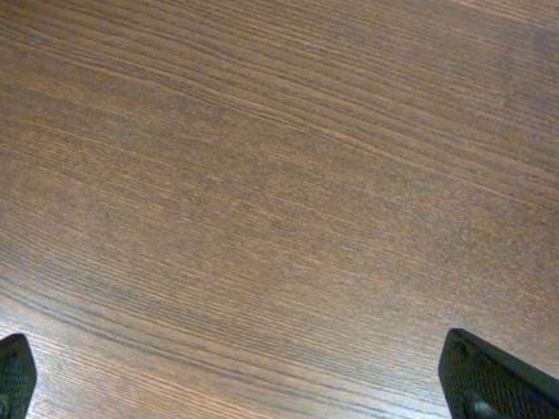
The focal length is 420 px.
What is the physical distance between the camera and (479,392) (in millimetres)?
84

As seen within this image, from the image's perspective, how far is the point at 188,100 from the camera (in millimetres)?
259

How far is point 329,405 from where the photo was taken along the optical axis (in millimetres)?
264

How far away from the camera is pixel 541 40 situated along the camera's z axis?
0.879ft

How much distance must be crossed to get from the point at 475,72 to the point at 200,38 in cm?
17.2

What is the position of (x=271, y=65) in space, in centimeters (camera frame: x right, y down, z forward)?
(-0.5, -9.0, 26.1)

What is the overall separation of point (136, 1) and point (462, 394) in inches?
10.77

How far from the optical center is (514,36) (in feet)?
0.88

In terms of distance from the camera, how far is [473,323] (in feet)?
0.88

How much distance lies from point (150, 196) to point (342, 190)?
4.76 inches

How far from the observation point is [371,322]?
0.27 meters

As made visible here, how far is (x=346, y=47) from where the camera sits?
26.3cm

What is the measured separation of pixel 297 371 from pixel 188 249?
0.10 metres

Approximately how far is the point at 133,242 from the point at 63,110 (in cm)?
9.7

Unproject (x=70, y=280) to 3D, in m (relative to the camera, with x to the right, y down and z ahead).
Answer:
(-0.135, 0.046, 0.257)

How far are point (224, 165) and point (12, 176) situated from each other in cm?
14.0

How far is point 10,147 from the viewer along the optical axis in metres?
0.26

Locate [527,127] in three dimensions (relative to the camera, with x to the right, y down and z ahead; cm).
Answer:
(15.1, -5.1, 26.8)
